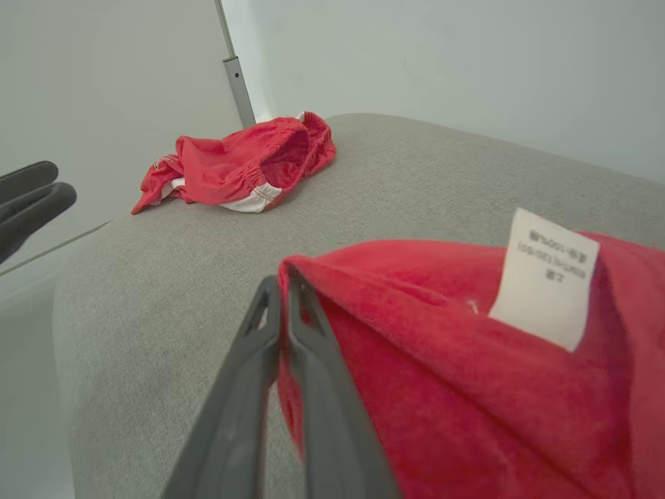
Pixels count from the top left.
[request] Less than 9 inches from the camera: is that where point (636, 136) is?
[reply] No
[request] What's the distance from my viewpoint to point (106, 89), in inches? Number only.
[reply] 32.8
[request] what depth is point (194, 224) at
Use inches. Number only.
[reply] 13.9
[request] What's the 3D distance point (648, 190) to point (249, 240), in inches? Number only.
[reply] 12.0
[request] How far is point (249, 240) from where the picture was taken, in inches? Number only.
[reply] 11.9
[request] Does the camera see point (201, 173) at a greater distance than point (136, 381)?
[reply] Yes
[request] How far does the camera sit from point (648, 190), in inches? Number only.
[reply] 10.1
